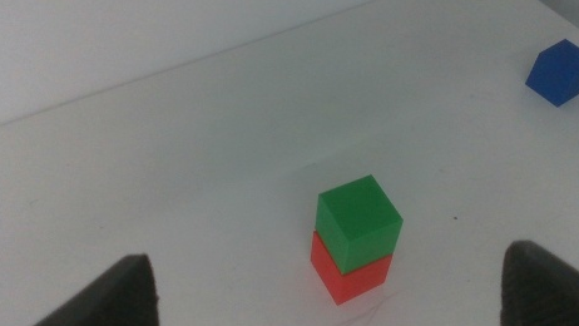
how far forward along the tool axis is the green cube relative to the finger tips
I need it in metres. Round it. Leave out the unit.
0.29
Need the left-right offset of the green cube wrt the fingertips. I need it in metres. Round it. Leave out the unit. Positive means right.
+0.03
